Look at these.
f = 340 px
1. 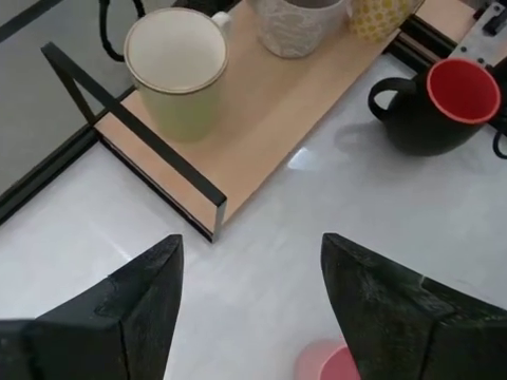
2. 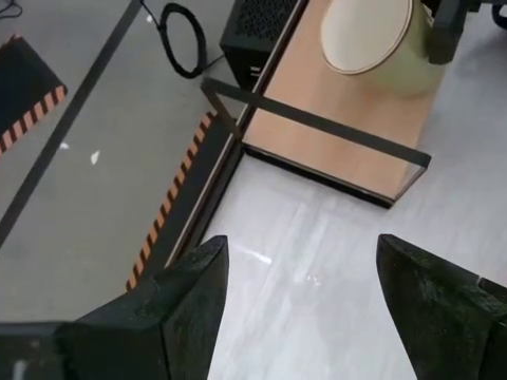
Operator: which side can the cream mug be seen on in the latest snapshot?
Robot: right
